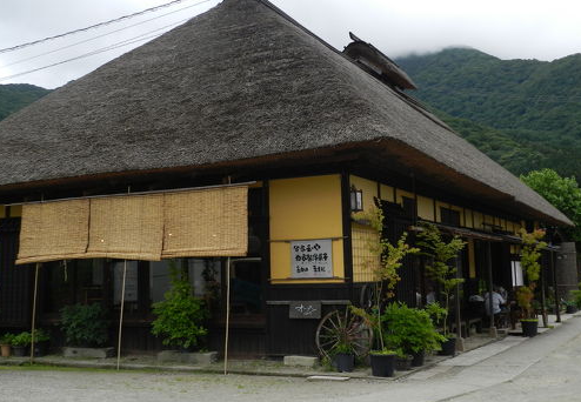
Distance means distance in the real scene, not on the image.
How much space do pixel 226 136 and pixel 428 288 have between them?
20.0 feet

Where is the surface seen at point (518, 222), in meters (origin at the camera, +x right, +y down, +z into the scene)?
(8.64, 0.82, 24.33)

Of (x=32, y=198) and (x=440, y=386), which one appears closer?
(x=440, y=386)

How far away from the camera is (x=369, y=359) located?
10.3 metres

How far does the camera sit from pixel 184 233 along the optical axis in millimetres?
11196

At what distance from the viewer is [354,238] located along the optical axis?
10835 millimetres

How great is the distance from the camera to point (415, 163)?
11691 millimetres

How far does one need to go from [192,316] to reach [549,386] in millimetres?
5918

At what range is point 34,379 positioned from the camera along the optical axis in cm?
1067

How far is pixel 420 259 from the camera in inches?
549

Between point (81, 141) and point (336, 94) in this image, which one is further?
point (81, 141)

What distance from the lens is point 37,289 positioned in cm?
1336

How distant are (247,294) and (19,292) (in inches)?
207

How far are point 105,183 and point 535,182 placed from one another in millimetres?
36199

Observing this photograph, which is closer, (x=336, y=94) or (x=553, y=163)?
(x=336, y=94)

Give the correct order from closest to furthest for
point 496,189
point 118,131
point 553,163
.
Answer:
point 118,131 → point 496,189 → point 553,163

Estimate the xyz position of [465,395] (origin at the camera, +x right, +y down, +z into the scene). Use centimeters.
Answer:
(225, 250, 832)

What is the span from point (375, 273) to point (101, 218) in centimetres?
520

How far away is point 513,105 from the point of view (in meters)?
69.2

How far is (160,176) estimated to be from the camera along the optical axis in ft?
39.3

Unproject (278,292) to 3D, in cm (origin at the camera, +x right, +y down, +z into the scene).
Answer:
(-22, 157, 1106)

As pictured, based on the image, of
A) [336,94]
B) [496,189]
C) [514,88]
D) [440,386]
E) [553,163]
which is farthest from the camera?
[514,88]

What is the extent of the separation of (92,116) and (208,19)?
175 inches
